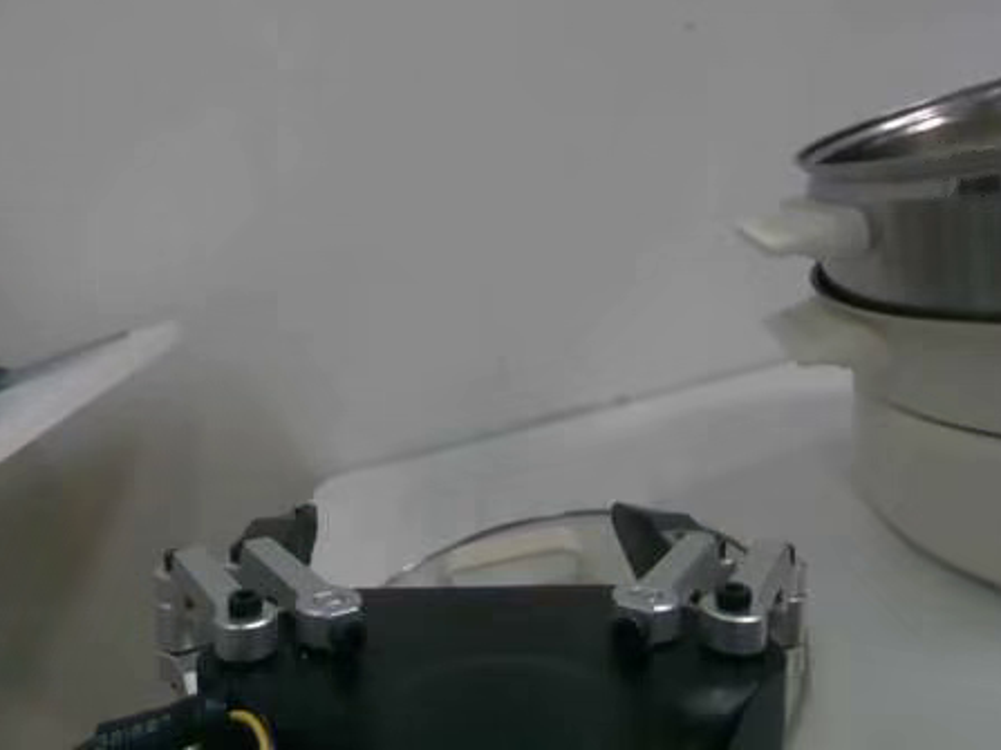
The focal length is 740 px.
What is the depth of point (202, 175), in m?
0.726
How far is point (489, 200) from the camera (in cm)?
70.1
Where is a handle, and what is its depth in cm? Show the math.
Pixel: (820, 231)
Endpoints: (740, 222), (869, 235)
Size in the image = √((869 − 740)² + (235 − 222)²) = 130 px
Actual size ≈ 6.9 cm
Depth = focal length × actual size / size in the image = 740 × 6.9 / 130 = 39.3 cm
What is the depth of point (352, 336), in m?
0.747
